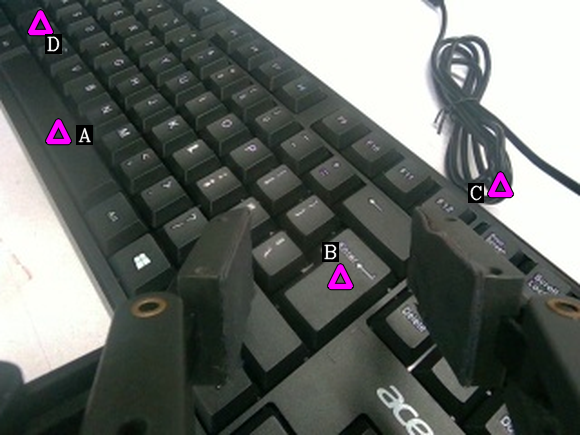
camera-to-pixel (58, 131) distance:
17.5 centimetres
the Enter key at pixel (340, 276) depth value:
13.0 centimetres
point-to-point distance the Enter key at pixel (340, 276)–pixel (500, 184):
8.0 centimetres
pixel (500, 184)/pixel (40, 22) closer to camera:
Pixel (500, 184)
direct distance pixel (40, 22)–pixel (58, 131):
9.2 centimetres
